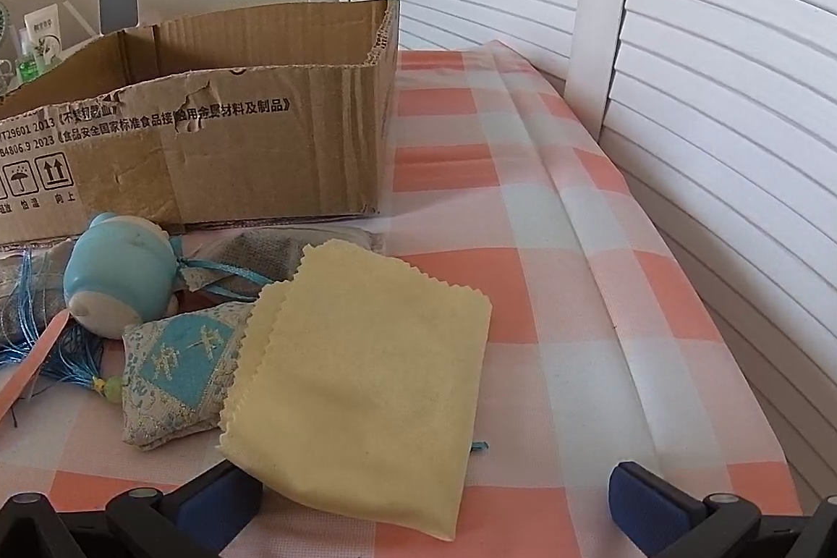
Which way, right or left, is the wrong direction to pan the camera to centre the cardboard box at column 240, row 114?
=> right
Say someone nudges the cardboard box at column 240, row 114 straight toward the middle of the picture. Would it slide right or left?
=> right
